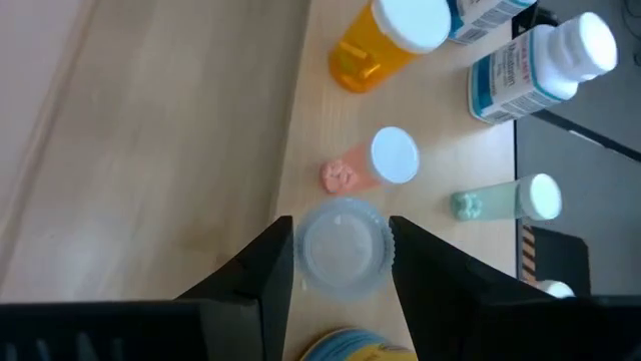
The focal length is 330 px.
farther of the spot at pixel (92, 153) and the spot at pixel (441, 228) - The spot at pixel (441, 228).
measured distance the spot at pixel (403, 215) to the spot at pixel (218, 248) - 12.3 cm.
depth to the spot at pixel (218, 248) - 21.2 cm.
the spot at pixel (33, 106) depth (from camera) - 18.6 cm.
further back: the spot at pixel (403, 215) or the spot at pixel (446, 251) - The spot at pixel (403, 215).
